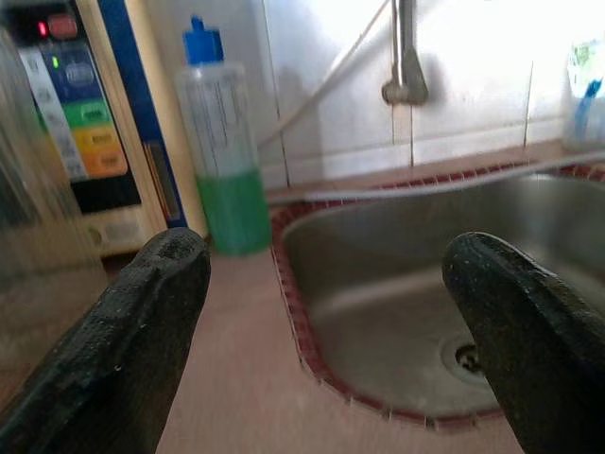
Say the depth of the surface at (33, 300).

The depth is 252 mm.

Say the depth of the surface at (129, 169).

The depth is 325 mm.

Say the depth of the surface at (319, 226).

The depth is 481 mm.

Say the depth of the surface at (233, 413).

The depth is 208 mm.

